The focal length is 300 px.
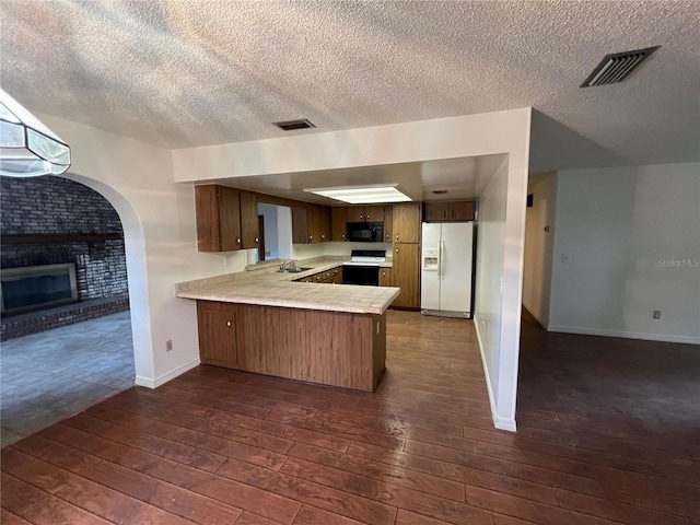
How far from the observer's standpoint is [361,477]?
1.89 m

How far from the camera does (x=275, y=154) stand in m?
2.79

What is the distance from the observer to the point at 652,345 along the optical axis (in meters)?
4.03

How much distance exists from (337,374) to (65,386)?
2.83 meters

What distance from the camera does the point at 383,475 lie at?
1.90 meters

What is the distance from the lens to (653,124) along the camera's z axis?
242cm

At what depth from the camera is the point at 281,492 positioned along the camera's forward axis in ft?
5.85

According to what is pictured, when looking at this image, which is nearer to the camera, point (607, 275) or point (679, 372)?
point (679, 372)

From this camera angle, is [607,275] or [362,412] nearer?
[362,412]

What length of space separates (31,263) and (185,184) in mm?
4202

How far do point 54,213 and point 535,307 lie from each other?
28.4ft

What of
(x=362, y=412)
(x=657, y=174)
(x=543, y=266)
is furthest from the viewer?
(x=543, y=266)

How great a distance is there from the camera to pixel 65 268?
18.5 feet

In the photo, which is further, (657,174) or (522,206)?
(657,174)

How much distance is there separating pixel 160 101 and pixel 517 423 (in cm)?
352

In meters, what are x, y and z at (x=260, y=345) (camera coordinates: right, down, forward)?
(-0.96, 0.89, 3.24)

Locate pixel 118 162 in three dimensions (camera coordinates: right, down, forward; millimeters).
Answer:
(-2061, -892, 2676)

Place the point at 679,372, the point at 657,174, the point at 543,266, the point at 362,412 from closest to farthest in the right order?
the point at 362,412 → the point at 679,372 → the point at 657,174 → the point at 543,266

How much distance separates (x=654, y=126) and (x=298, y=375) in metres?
3.88

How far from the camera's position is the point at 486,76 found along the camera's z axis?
1.64 meters

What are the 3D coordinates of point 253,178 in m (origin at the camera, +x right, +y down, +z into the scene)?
(-1.00, -0.87, 3.11)

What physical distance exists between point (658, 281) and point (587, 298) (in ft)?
2.77

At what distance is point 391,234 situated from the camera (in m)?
5.81
